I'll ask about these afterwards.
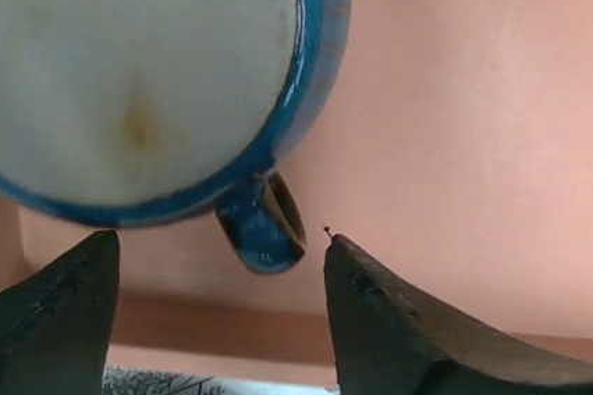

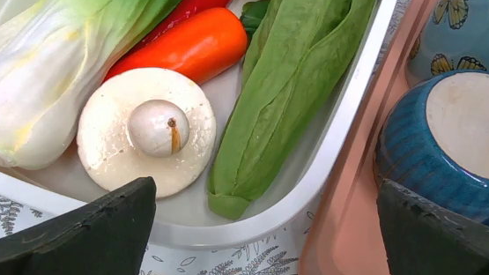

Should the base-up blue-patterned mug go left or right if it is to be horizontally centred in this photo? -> Left.
